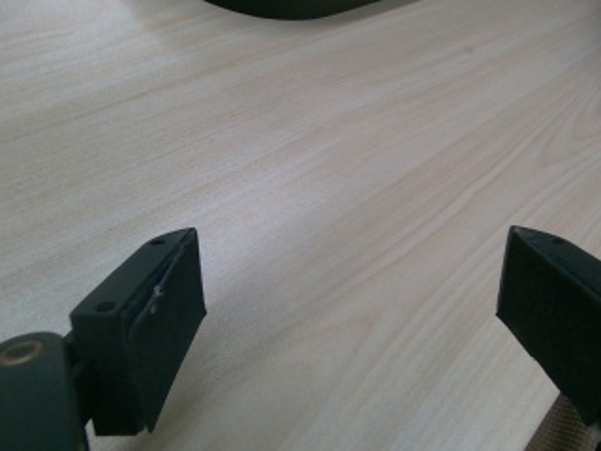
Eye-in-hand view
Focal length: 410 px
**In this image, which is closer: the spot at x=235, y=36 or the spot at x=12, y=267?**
The spot at x=12, y=267.

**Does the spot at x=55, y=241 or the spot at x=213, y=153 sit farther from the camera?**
The spot at x=213, y=153.

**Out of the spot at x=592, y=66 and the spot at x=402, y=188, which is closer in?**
The spot at x=402, y=188.

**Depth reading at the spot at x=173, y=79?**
16.7 centimetres.

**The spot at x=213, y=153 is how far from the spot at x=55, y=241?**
6.2 centimetres.

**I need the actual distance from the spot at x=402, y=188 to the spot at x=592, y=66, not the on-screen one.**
21.4 centimetres.

